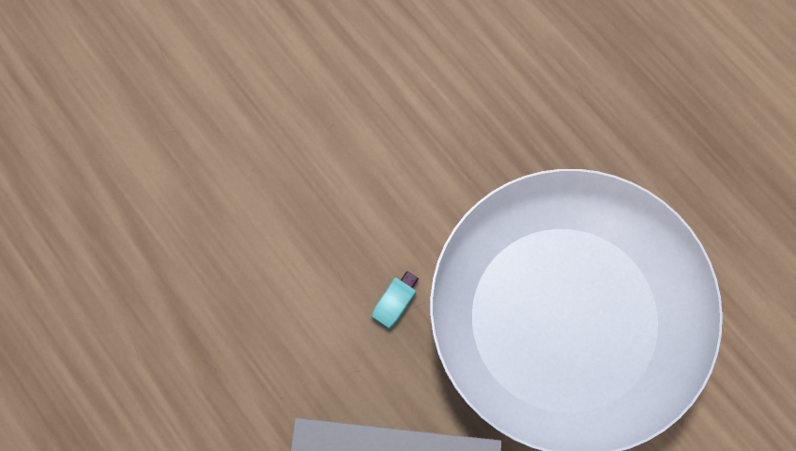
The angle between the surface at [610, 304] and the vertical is 90°.
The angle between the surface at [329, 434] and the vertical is 90°.
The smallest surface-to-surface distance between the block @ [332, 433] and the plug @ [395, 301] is 5.5 cm.
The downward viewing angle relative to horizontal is 75°.
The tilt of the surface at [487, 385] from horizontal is 38°.
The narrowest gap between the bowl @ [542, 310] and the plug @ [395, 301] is 2.1 cm.
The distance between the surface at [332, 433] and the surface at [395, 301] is 9.2 cm.
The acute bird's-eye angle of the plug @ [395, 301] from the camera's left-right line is 56°.
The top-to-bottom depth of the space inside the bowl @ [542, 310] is 3.8 cm.
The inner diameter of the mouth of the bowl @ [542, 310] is 14.5 cm.
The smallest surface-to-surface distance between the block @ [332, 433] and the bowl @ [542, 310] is 0.4 cm.
